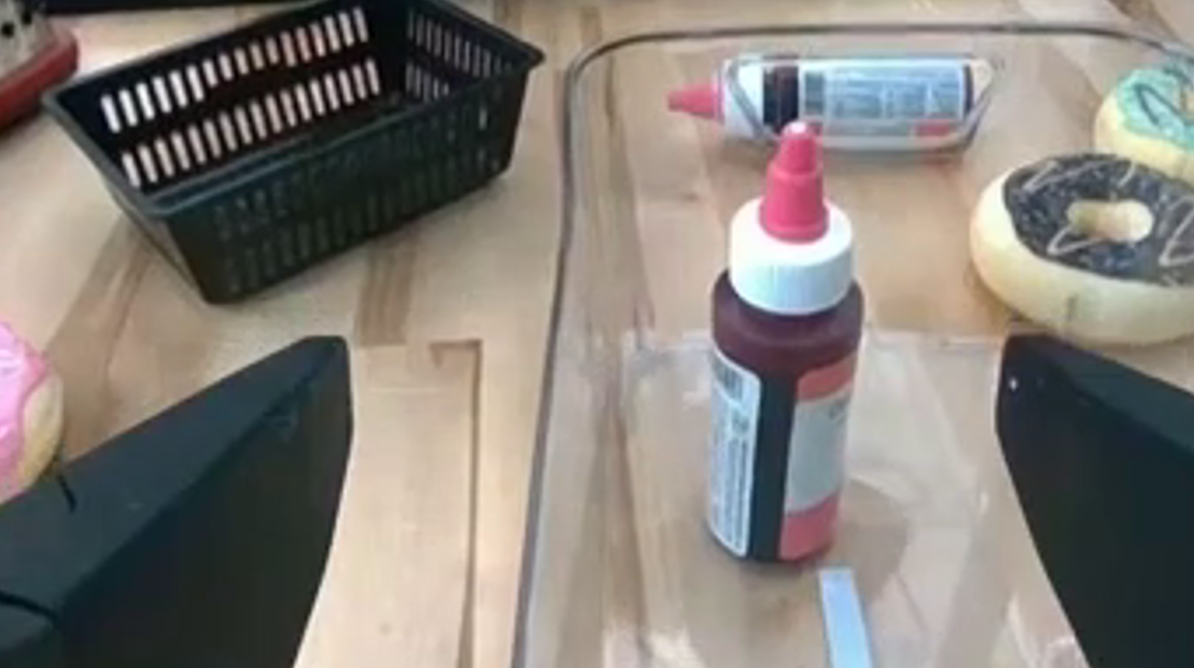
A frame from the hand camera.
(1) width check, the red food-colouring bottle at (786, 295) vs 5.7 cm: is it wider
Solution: No.
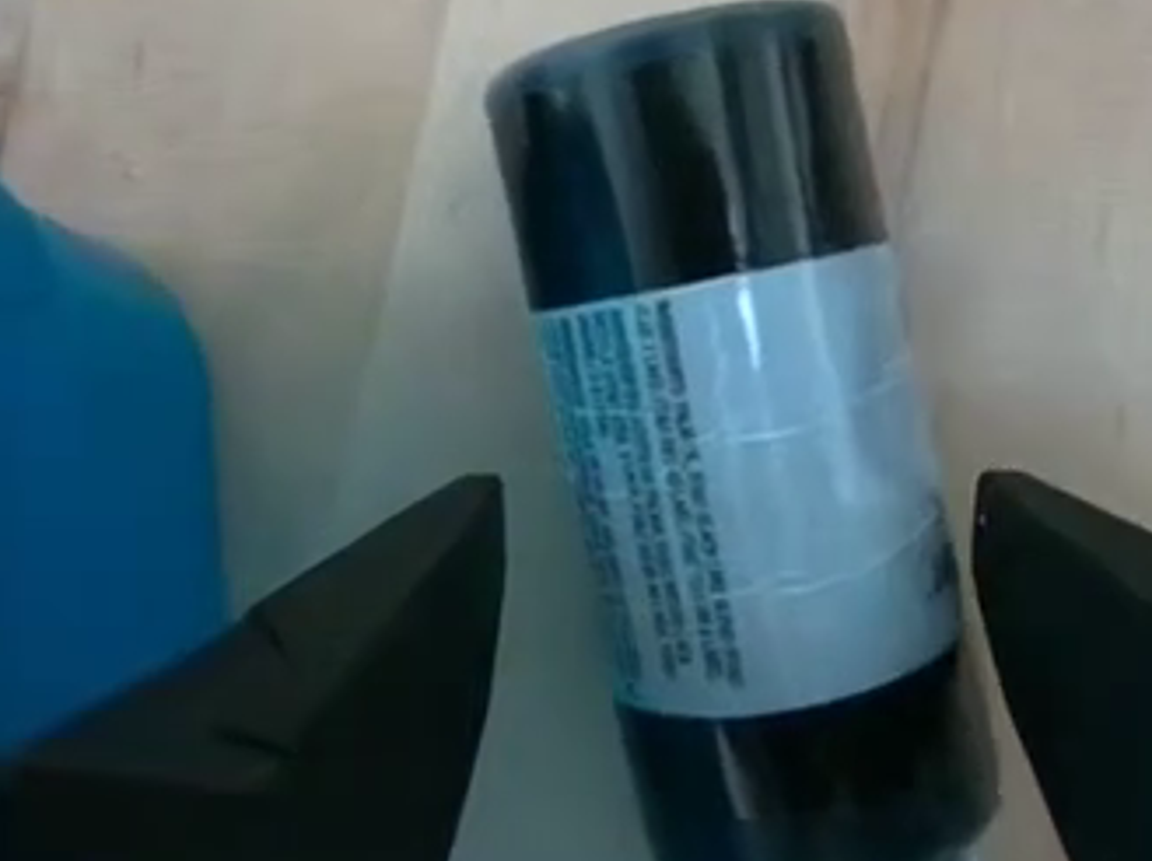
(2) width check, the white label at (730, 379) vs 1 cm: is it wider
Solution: Yes.
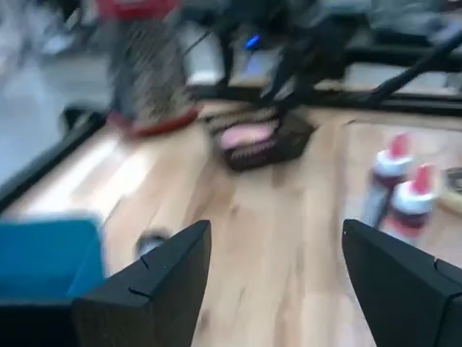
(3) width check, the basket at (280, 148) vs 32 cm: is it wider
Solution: No.
